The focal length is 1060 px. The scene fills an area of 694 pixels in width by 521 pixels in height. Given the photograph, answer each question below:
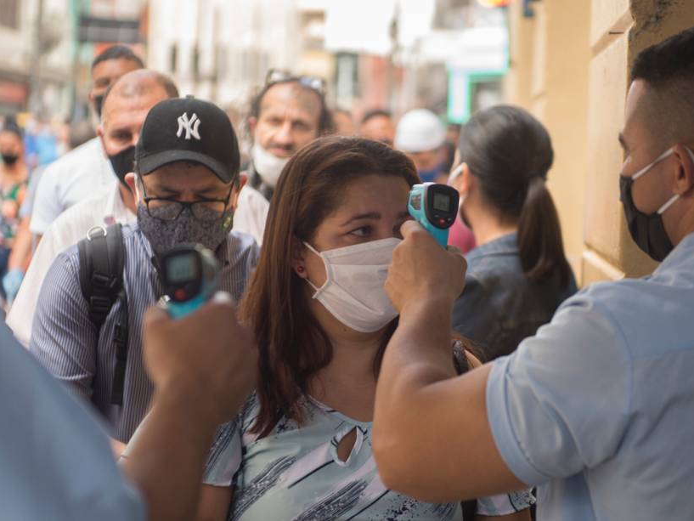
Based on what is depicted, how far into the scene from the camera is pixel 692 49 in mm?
2011

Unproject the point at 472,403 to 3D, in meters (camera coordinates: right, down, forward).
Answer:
(0.22, 0.25, 1.84)

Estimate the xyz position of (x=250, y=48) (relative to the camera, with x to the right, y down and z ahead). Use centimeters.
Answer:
(-486, -1067, 5339)

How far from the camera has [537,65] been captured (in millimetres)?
8682

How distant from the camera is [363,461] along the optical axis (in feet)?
8.07

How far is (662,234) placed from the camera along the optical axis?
6.83ft

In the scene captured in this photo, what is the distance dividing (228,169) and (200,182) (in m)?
0.12

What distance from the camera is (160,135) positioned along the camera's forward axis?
11.2 feet

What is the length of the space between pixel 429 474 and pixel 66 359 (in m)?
1.57

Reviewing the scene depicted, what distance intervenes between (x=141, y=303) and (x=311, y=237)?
2.43 feet

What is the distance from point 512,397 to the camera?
5.90 ft

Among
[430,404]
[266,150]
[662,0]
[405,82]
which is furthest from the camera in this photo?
[405,82]

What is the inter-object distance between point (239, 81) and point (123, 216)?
4813 centimetres

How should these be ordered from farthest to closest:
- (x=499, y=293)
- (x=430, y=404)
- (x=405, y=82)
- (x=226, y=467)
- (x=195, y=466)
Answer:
(x=405, y=82) → (x=499, y=293) → (x=226, y=467) → (x=430, y=404) → (x=195, y=466)

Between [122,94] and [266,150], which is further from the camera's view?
[266,150]

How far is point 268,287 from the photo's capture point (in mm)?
2796

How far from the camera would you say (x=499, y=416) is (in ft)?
5.92

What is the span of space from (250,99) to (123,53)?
81cm

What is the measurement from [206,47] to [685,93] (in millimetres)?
43175

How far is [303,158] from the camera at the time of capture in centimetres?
286

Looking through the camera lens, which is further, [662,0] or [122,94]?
[122,94]

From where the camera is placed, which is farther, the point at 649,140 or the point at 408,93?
the point at 408,93

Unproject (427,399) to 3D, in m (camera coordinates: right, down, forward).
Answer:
(0.14, 0.24, 1.87)
